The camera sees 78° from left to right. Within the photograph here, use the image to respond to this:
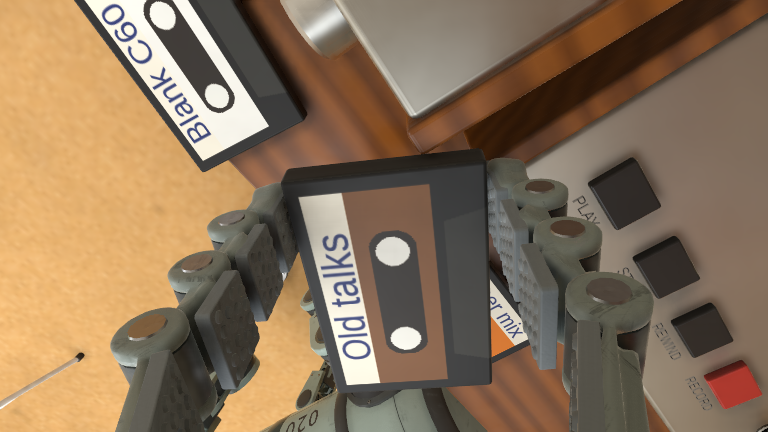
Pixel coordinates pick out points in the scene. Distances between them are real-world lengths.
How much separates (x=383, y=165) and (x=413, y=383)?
3.77 inches

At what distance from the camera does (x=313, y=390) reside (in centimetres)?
115.9

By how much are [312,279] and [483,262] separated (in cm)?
5.9

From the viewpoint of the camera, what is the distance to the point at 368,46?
135 mm

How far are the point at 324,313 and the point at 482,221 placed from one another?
0.07 m

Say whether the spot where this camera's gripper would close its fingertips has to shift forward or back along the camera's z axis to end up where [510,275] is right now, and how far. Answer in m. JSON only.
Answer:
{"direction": "back", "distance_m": 0.027}

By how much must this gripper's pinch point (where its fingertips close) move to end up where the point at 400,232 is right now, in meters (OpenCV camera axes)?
(0.004, 0.003, 0.005)

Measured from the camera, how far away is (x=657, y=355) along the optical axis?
0.786ft

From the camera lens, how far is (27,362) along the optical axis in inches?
55.01

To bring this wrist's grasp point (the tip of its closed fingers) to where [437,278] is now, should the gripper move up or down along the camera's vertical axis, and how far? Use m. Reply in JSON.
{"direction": "down", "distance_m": 0.019}

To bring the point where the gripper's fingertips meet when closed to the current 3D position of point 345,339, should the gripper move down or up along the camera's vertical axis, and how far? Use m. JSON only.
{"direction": "down", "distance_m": 0.045}

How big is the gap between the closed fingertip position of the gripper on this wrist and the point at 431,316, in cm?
4.5

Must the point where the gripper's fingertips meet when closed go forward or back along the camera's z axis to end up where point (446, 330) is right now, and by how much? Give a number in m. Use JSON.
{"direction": "forward", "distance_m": 0.027}

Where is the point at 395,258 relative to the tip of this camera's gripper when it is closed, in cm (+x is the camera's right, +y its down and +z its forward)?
(0.3, 1.2, 1.1)

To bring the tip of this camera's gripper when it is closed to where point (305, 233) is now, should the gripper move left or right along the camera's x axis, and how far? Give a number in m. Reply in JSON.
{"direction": "left", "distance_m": 0.027}

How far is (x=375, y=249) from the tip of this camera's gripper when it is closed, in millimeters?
13

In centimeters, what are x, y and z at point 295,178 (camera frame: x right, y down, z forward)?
(-2.8, -1.2, 14.8)

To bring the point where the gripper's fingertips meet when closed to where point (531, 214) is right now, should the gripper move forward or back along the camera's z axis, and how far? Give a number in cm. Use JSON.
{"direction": "back", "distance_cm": 3.1}

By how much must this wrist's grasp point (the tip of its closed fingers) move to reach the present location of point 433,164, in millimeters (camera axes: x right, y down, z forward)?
(14, -18, -6)

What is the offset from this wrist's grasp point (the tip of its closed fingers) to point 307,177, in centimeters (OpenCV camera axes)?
(-2.5, -1.4, -0.2)
